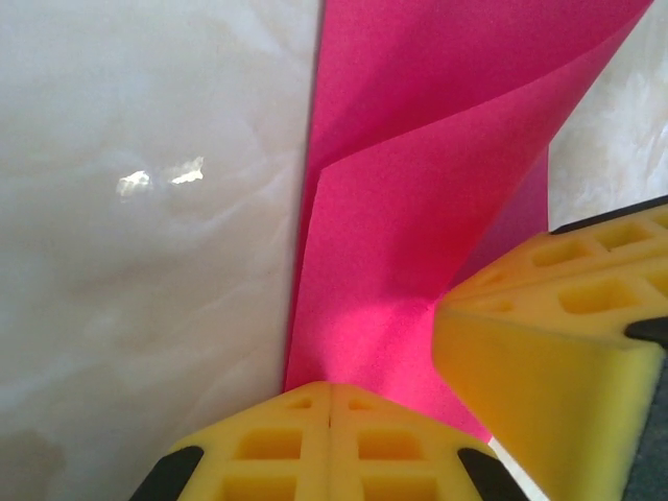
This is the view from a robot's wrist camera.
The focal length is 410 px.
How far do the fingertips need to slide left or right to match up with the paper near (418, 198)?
About 21 mm to the right.
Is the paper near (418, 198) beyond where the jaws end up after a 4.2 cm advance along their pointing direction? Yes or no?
no
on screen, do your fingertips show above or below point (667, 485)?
In the frame, the fingertips are above point (667, 485).
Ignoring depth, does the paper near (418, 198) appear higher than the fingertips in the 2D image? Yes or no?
Yes.
